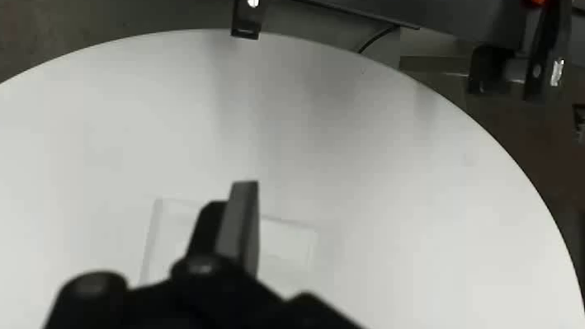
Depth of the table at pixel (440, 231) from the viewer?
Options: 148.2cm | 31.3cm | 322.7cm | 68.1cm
68.1cm
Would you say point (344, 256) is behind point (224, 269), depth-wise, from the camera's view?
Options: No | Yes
Yes
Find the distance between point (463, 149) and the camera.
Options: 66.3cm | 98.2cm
66.3cm
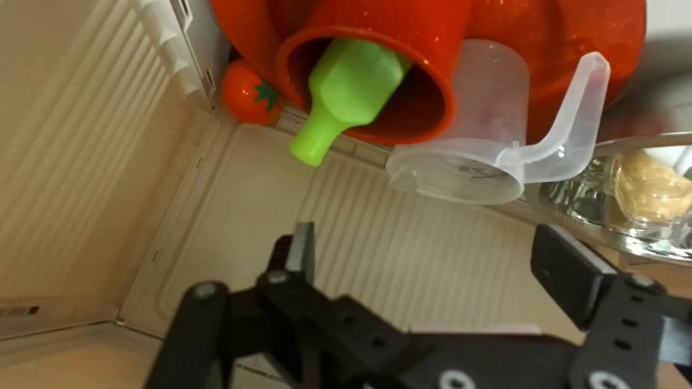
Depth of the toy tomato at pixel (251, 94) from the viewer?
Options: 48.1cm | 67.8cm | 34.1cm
34.1cm
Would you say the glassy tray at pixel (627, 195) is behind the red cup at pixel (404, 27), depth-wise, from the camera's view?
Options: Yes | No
Yes
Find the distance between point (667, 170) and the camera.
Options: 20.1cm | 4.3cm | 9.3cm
20.1cm
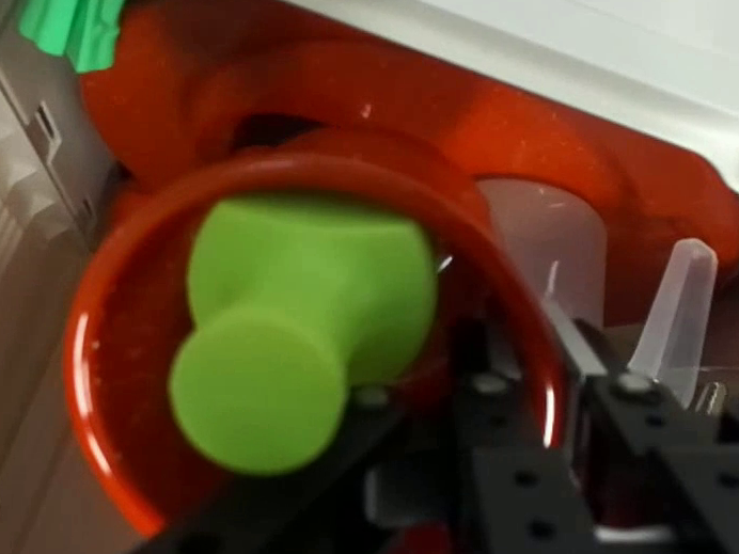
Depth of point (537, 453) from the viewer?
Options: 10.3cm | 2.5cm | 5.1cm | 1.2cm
10.3cm
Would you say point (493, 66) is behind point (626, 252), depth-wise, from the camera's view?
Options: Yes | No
No
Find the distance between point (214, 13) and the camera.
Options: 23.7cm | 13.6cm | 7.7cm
23.7cm
